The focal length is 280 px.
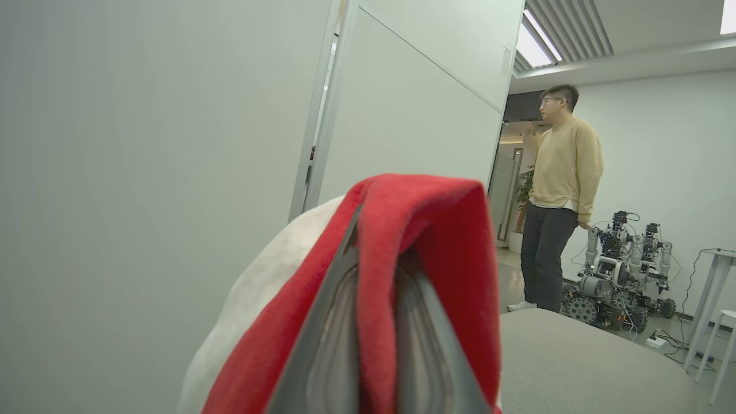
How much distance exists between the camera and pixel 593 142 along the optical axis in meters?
1.634

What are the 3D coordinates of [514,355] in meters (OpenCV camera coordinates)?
(0.357, 0.385, 0.663)

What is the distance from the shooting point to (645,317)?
82.55 inches

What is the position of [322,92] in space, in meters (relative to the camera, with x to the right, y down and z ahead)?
(-0.126, -0.298, 0.795)

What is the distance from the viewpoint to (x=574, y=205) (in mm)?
1728

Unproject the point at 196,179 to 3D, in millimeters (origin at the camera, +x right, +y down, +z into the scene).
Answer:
(-383, -40, 621)

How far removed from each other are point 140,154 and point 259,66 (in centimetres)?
32.9

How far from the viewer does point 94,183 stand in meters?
0.506

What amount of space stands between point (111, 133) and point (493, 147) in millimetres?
1454

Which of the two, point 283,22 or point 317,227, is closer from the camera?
point 317,227

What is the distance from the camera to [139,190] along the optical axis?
0.554 meters

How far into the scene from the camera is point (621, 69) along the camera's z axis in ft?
10.649

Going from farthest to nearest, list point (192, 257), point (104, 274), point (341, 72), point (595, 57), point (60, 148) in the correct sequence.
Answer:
point (595, 57) → point (341, 72) → point (192, 257) → point (104, 274) → point (60, 148)

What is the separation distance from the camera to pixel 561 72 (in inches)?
142.51

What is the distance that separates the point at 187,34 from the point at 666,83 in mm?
4715

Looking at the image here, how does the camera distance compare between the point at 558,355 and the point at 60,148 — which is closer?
the point at 60,148

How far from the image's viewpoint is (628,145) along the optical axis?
328.6 cm

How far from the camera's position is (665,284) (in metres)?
2.574

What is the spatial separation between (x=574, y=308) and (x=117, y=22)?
2.874 m

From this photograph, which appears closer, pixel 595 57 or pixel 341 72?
pixel 341 72

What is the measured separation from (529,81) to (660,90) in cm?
147.5

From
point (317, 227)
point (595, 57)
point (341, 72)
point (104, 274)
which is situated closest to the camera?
point (317, 227)

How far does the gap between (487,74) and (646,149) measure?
10.710 feet
